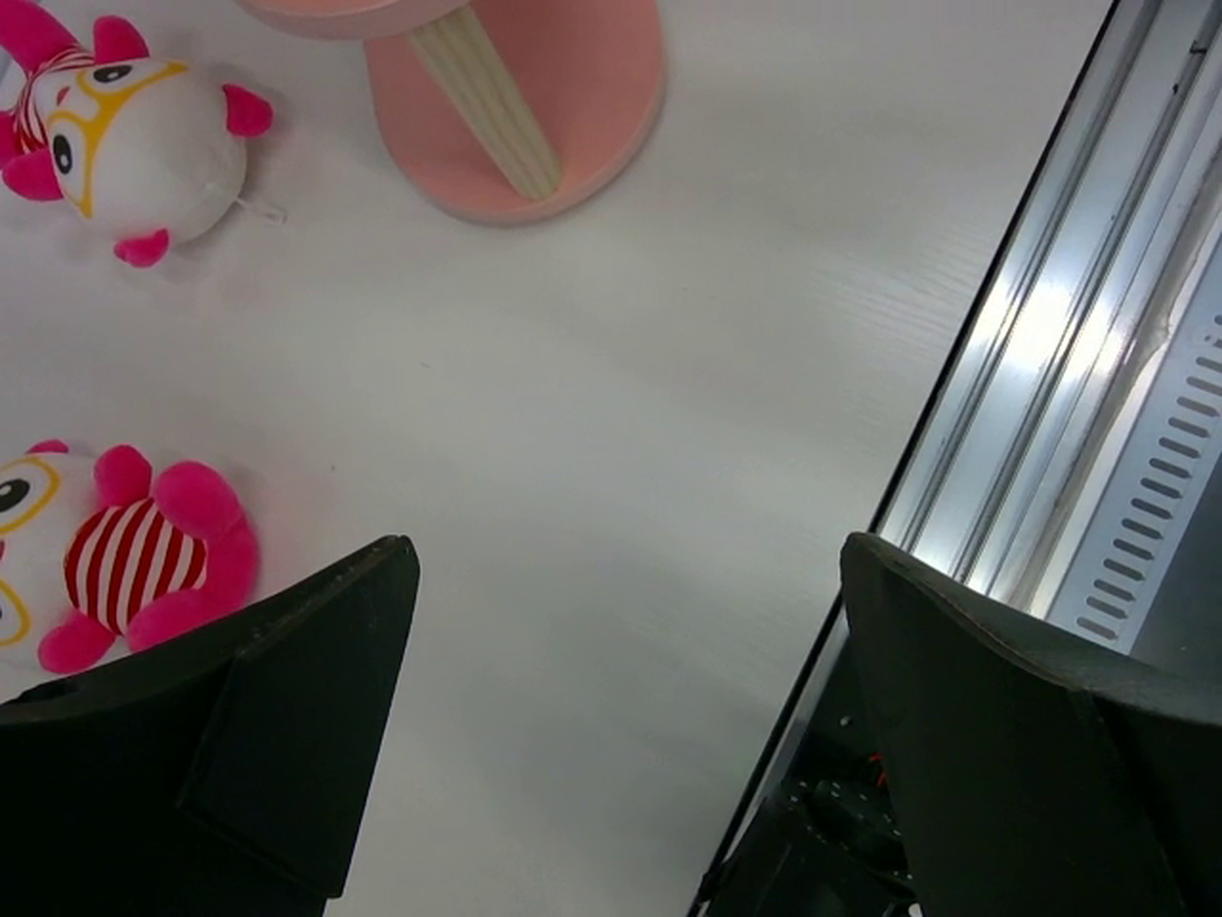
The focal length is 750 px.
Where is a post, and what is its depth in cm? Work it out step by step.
Pixel: (501, 115)
Endpoints: (466, 122), (519, 91)
Apparent size = √((519 − 466)² + (122 − 91)²) = 61 px
Real size ≈ 2.8 cm
Depth = focal length × real size / apparent size = 750 × 2.8 / 61 = 34.4 cm
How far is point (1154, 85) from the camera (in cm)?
38.3
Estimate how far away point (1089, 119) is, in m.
0.388
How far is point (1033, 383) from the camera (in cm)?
37.9
